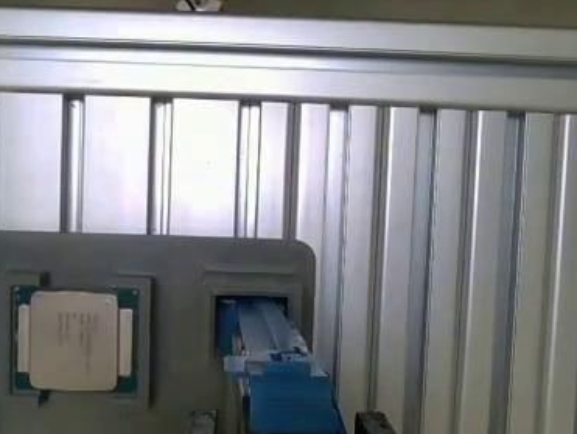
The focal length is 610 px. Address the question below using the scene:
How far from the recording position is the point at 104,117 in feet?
0.885

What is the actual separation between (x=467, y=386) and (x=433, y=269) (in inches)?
2.21

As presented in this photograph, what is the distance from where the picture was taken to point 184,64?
274mm

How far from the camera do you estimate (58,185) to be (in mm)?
267

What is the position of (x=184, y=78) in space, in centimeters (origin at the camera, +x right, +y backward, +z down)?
(-4.7, -27.2, -6.2)

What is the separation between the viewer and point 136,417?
0.264m

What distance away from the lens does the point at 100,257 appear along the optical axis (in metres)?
0.262

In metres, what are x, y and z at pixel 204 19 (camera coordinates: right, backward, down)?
(-0.038, -0.273, -0.088)

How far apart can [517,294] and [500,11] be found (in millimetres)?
981

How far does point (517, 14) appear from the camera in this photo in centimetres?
114.1

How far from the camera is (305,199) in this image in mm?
278

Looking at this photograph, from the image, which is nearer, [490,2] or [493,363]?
[493,363]

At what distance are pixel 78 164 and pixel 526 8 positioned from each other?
1.074 metres

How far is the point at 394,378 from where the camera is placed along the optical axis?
28.1cm

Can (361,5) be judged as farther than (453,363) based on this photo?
Yes

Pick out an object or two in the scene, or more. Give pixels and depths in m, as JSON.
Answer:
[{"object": "small square silver chip", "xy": [75, 343], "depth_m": 0.248}]

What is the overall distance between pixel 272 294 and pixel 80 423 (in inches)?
4.30
